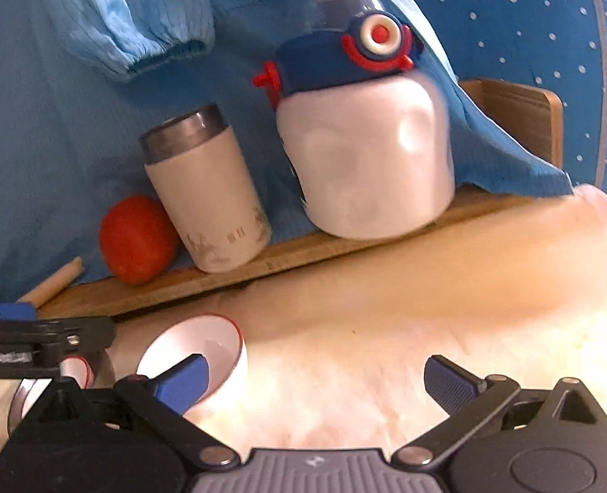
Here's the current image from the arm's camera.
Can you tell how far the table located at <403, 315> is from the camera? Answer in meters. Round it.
about 0.24 meters

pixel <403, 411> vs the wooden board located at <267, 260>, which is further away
the wooden board located at <267, 260>

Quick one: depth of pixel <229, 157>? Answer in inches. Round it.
about 8 inches

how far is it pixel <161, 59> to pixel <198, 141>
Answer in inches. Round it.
about 2 inches

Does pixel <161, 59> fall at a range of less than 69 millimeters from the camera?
no

